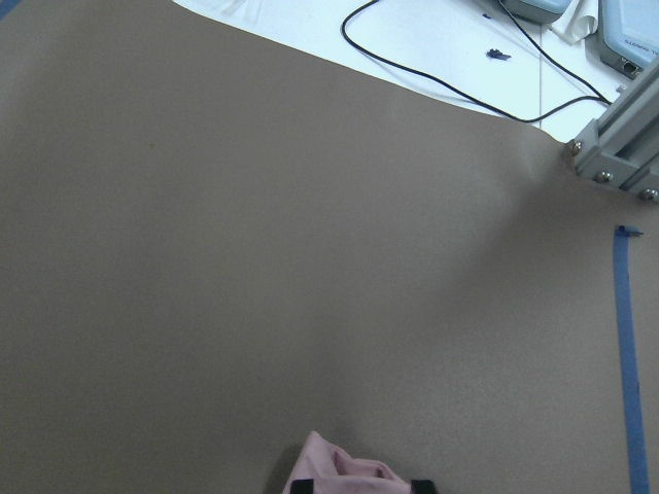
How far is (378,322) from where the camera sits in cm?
23.6

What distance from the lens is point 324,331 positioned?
0.228m

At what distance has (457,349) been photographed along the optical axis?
0.238 m

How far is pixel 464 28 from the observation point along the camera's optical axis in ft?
1.892

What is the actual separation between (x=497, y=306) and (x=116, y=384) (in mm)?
188

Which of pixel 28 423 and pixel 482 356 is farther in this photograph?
pixel 482 356

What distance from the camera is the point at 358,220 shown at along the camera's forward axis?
10.43 inches

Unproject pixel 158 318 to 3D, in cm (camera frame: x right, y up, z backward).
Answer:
(-7.7, -3.1, -21.4)

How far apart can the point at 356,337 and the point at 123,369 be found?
0.104 metres

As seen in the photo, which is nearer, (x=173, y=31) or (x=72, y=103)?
(x=72, y=103)

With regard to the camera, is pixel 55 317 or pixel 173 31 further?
pixel 173 31

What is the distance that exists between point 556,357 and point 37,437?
0.238 meters

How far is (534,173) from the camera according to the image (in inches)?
12.31

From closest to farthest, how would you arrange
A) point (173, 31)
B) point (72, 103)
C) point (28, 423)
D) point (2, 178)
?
point (28, 423) < point (2, 178) < point (72, 103) < point (173, 31)

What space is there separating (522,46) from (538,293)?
43.6 centimetres

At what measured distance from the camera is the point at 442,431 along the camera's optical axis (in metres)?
0.215

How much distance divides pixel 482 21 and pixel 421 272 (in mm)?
471

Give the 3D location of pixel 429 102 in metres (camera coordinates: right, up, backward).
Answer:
(0.068, 0.101, -0.327)

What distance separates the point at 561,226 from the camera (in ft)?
0.964

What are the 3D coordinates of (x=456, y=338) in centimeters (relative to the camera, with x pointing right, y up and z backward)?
(6.4, -4.4, -24.1)

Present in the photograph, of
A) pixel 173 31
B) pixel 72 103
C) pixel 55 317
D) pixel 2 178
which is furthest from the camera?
pixel 173 31

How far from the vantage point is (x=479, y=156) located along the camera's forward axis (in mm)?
310

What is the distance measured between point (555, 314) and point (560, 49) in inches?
18.53
